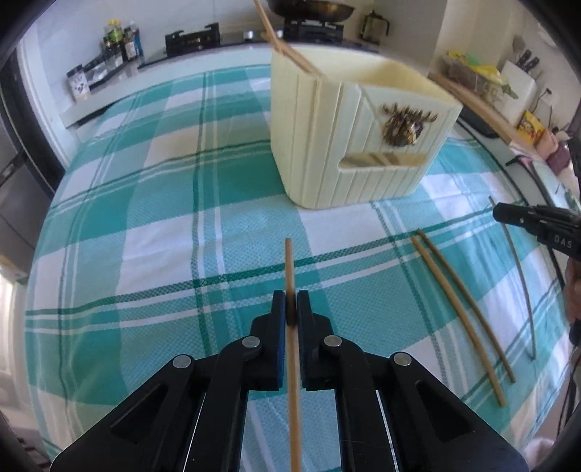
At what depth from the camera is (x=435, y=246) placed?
19.8 centimetres

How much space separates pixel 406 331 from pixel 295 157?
16.9cm

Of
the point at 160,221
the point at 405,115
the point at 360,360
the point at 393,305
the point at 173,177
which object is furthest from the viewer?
the point at 173,177

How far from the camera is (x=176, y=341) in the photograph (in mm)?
142

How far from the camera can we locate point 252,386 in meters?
0.060

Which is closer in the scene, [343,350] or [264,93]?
[343,350]

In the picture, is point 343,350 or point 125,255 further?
point 125,255

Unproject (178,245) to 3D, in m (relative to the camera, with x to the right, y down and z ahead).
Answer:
(-0.099, 0.005, 0.184)

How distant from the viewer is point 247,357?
0.212ft

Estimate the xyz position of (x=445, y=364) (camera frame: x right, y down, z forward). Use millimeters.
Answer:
(135, 107, 136)

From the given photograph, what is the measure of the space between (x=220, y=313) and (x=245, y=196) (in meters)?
0.114

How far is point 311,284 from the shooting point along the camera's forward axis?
174mm

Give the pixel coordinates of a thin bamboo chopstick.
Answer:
(289, 269)

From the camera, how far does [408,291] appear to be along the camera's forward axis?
6.80 inches

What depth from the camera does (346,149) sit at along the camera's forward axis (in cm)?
15.2

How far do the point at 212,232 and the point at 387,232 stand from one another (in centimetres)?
16.4

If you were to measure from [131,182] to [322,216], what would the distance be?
0.762 feet

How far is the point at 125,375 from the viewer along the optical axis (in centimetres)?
12.0
